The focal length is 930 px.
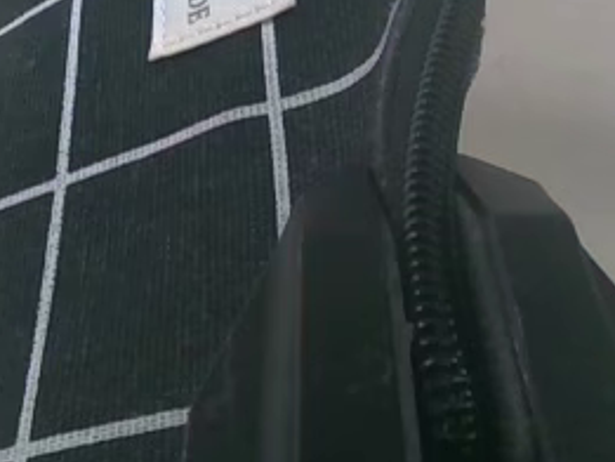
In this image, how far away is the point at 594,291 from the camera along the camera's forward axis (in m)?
0.07

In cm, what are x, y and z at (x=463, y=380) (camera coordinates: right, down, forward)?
(1.1, 1.1, 6.8)

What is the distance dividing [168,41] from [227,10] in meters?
0.01

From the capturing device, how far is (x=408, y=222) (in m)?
0.08

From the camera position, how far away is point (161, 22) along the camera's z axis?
14.7 centimetres

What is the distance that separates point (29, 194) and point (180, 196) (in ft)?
0.11

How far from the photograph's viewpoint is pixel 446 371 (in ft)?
0.23

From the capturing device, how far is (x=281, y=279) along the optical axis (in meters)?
0.07

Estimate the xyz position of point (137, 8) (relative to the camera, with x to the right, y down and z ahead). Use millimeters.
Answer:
(-28, -37, 154)

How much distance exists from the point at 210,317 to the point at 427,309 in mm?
44

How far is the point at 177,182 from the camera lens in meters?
0.13

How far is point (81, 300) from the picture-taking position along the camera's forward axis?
0.413 feet

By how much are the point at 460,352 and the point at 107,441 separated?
58 millimetres

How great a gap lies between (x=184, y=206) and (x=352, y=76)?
28 mm

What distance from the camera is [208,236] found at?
0.12m

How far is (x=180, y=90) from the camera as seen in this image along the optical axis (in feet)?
0.44

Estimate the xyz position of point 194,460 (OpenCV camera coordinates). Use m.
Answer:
(-0.007, 0.015, 0.063)
